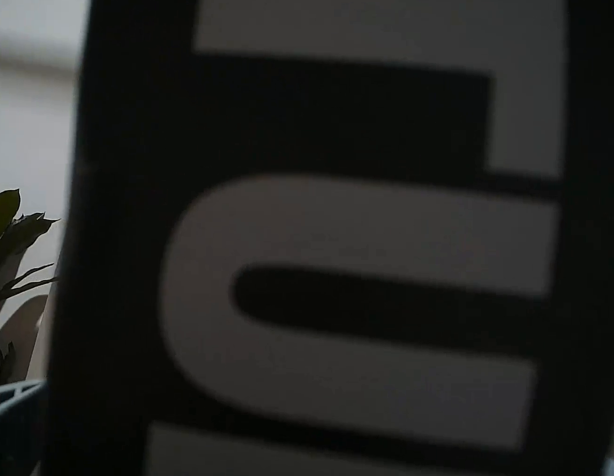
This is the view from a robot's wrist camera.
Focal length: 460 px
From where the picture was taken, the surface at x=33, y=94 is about 1.36 meters away.
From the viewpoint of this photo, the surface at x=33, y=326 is 1.18 meters away.
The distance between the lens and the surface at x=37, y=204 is 1.27 meters.
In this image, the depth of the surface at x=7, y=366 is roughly 1.10 meters.
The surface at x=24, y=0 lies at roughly 1.44 meters from the camera.
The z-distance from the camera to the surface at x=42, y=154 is 1.32 meters.
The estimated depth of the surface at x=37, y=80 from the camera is 1.37 meters.
